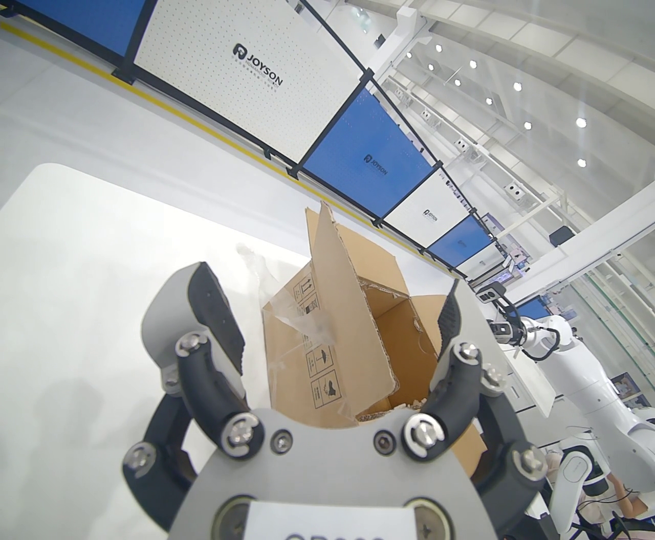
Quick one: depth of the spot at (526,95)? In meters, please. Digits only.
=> 4.96
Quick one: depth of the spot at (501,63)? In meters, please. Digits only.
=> 4.88
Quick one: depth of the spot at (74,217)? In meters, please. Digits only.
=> 0.33
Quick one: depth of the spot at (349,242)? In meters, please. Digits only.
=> 0.52
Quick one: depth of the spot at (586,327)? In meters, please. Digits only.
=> 5.26
